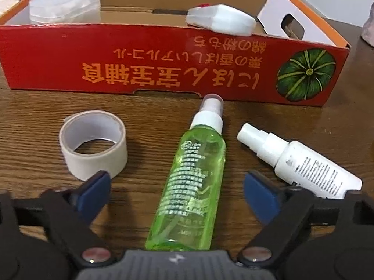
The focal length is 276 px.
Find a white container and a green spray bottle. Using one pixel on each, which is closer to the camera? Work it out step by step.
White container: at (65, 4), depth ≈ 21.2 cm
Green spray bottle: at (194, 178), depth ≈ 14.6 cm
Depths: 14.6 < 21.2
Answer: green spray bottle
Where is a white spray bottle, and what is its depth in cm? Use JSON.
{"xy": [300, 161], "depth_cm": 16.7}
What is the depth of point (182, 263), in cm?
5.7
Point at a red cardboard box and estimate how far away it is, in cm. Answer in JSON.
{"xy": [142, 68], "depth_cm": 22.7}
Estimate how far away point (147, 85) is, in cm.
23.9
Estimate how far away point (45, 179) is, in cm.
16.9
